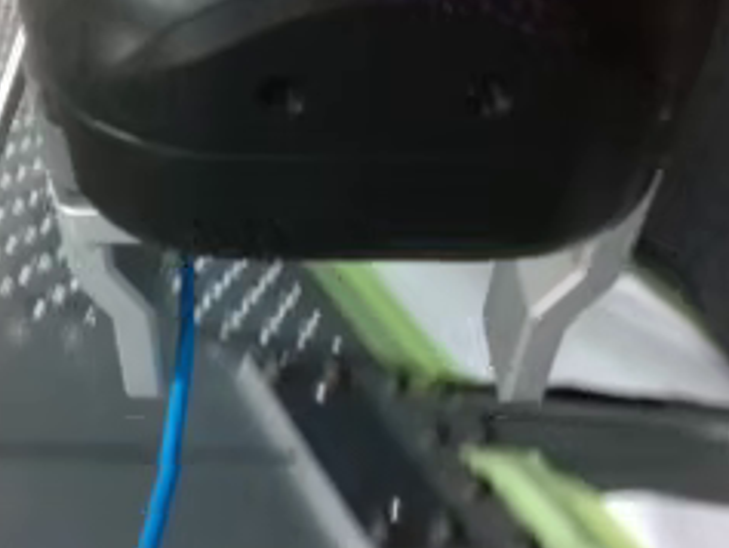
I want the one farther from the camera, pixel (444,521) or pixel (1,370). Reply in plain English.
My answer is pixel (444,521).
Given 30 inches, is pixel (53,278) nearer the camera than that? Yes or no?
yes
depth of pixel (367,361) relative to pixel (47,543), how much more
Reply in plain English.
7.1 inches farther.
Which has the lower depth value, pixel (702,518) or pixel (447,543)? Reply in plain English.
Pretty sure it's pixel (447,543).
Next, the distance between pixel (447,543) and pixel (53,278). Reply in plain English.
Close to 6.7 inches.
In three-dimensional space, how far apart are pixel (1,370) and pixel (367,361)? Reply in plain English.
Around 6.9 inches.
